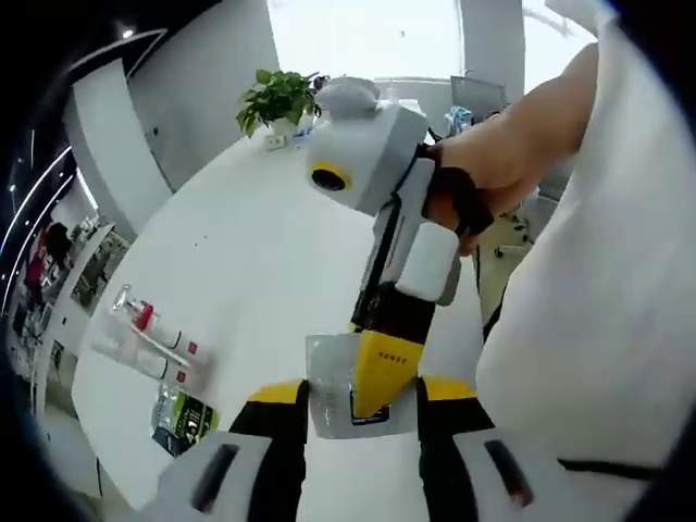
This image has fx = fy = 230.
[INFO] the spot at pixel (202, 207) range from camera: 60.1 cm
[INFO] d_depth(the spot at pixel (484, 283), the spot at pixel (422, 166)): 106.8 cm
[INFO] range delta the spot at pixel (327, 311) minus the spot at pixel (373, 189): 18.0 cm
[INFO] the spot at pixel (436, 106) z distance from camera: 159.3 cm
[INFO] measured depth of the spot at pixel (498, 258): 124.2 cm
